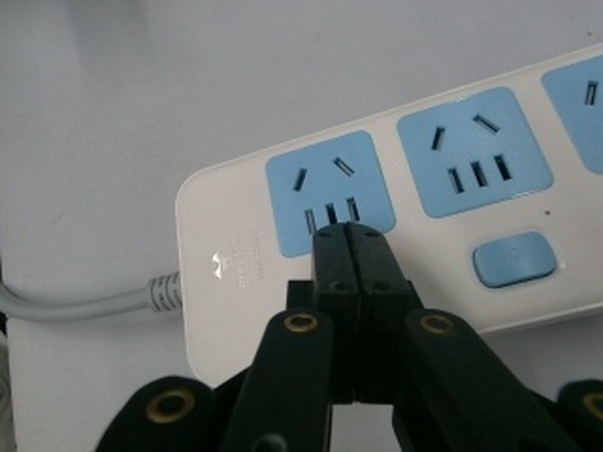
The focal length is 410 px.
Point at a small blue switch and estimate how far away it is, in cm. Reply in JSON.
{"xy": [515, 257], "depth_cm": 10.2}
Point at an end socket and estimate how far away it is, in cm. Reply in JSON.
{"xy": [332, 189], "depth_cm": 12.2}
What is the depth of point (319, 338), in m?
0.065
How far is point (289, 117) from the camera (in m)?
0.172
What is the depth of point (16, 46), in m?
0.241
